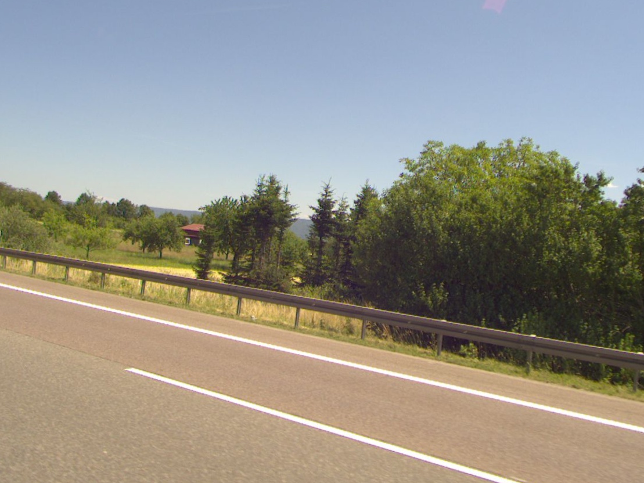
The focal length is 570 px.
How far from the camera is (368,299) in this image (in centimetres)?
1862

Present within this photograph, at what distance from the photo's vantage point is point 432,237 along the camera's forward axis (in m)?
16.5

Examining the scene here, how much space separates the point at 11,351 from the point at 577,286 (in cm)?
1289

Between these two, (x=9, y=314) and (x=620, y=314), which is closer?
(x=9, y=314)

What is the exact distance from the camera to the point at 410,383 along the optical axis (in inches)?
345

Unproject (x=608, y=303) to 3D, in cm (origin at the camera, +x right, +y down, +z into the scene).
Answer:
(745, 154, 1469)

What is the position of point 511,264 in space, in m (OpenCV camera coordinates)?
(5.27, 0.62, 15.78)

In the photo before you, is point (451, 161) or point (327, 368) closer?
point (327, 368)

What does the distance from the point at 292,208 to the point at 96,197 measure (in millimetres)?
45577

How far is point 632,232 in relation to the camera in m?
16.0

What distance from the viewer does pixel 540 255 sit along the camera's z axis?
15168 millimetres

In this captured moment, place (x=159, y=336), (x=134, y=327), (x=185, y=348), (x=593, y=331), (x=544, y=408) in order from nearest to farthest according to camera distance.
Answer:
(x=544, y=408) < (x=185, y=348) < (x=159, y=336) < (x=134, y=327) < (x=593, y=331)

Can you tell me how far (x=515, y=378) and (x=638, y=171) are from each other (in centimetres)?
704

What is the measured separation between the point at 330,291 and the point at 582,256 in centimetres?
2481

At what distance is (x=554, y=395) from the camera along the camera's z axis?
9.44 meters

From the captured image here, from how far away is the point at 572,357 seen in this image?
36.4 ft

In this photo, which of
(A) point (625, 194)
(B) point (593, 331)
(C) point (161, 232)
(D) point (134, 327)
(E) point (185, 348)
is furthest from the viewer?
(C) point (161, 232)

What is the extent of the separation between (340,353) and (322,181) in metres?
29.5

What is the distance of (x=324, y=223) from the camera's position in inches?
1569

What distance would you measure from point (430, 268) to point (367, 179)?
28.9 meters

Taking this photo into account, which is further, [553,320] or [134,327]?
[553,320]

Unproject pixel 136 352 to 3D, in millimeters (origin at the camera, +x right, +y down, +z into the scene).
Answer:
(-2731, 1569, 8425)

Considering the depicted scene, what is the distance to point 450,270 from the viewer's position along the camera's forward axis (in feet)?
53.8
